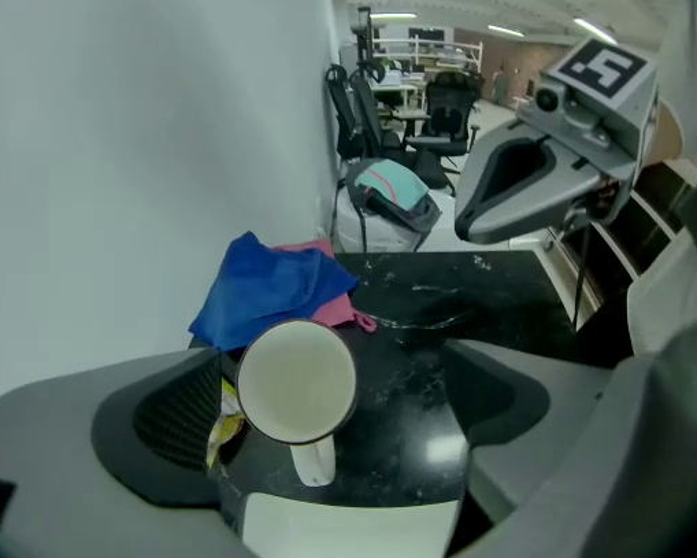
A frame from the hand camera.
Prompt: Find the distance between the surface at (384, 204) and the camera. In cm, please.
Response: The surface at (384, 204) sits about 77.0 centimetres away.

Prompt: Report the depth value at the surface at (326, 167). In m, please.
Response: Around 1.280 metres.

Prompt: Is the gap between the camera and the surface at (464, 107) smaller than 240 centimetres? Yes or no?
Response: Yes

